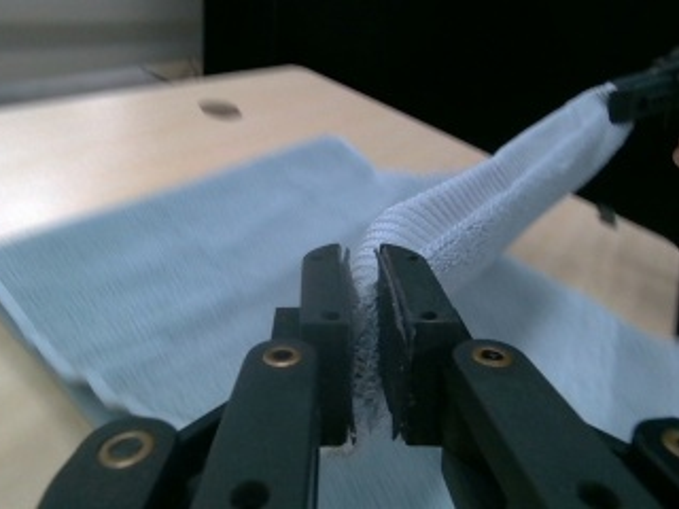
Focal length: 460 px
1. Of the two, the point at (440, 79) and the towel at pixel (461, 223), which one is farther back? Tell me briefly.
The point at (440, 79), it's more distant.
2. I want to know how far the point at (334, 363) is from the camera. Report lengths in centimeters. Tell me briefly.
8.1 centimeters.
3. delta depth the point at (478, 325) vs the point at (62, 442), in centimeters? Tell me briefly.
About 13.1 centimeters further away.
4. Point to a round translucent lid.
I don't see the round translucent lid anywhere in the frame.
